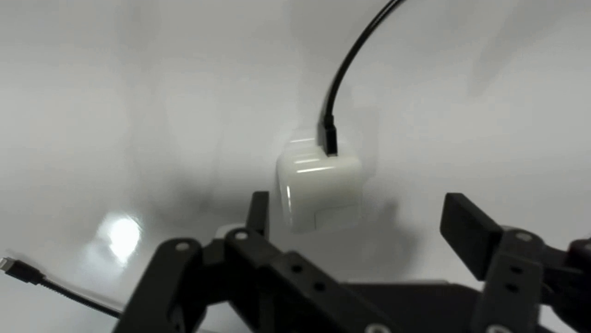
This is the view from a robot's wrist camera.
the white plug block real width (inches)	1.8
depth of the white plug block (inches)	7.1
